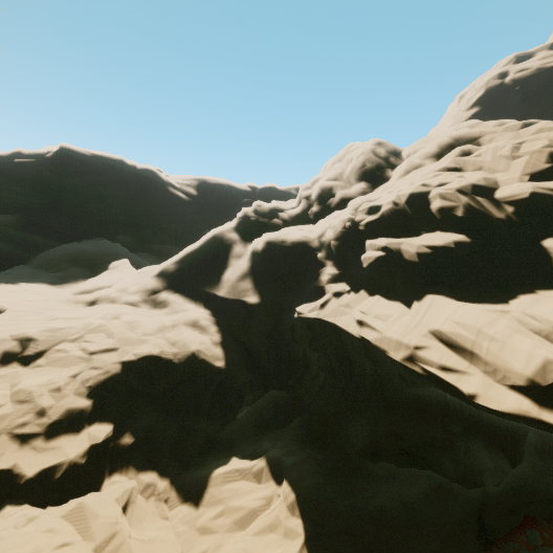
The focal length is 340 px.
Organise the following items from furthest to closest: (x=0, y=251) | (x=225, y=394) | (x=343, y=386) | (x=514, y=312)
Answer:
(x=0, y=251)
(x=225, y=394)
(x=343, y=386)
(x=514, y=312)

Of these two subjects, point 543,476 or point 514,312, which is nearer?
point 514,312

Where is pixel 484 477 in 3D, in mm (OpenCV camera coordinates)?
(8390, 8076, 12741)

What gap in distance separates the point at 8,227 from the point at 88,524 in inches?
1377

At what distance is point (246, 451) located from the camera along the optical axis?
17597 millimetres

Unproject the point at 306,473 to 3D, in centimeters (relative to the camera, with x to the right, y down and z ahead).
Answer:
(149, 968, 1597)

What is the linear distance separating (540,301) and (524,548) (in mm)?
17127

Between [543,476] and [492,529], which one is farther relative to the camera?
[543,476]

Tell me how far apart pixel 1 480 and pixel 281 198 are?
56362 mm

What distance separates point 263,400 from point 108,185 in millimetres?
36849

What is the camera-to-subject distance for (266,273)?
25495 millimetres

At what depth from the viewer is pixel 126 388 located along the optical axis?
18.3 meters

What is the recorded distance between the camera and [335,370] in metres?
19.0

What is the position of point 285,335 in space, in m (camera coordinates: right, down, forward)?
(0.64, 3.98, 22.30)

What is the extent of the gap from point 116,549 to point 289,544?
6.50 m

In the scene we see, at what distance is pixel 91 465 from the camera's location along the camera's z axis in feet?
48.7

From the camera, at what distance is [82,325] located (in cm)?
2091

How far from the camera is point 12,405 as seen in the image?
15.3 m

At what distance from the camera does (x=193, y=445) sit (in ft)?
57.7

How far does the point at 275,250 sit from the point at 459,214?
42.7 ft

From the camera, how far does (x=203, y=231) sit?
48.4 metres

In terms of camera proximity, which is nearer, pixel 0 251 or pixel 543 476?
pixel 543 476

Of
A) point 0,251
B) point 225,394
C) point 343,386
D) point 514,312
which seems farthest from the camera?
point 0,251
